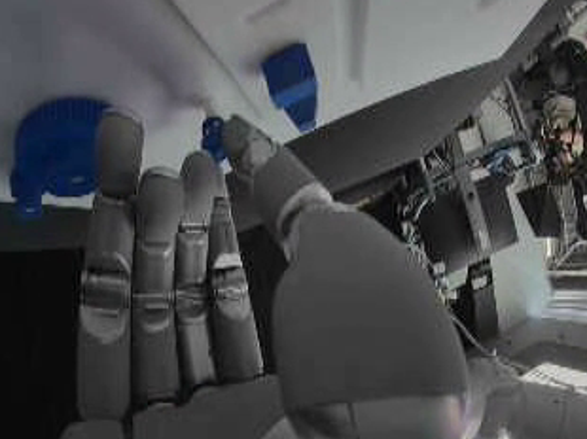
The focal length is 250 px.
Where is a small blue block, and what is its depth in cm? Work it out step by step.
Location: (292, 76)
Edges: (269, 97), (316, 81)
Size in pixels = sqrt((316 - 269)^2 + (97 - 81)^2) = 50 px
Actual size ≈ 2.1 cm
Depth = focal length * actual size / size in pixels = 250 * 2.1 / 50 = 10.5 cm
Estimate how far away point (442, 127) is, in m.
0.351
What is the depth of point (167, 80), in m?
0.105
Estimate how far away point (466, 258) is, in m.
0.991
